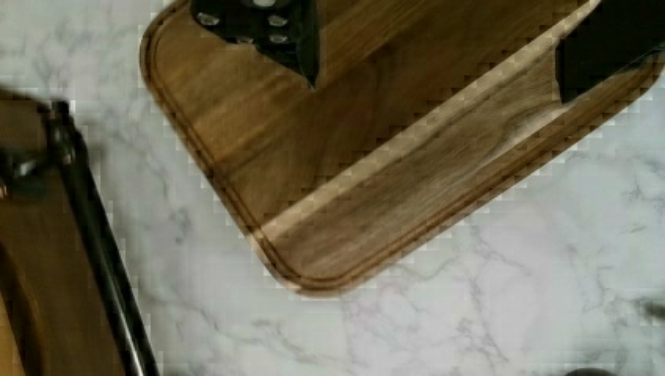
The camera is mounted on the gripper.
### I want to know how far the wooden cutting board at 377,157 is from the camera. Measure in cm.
41.1

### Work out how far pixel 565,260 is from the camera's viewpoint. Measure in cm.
40.1

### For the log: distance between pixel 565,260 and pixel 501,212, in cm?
6.4

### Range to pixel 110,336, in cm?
41.6

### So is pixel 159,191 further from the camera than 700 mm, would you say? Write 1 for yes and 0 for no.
0

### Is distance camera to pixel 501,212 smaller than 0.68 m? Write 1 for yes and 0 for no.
1

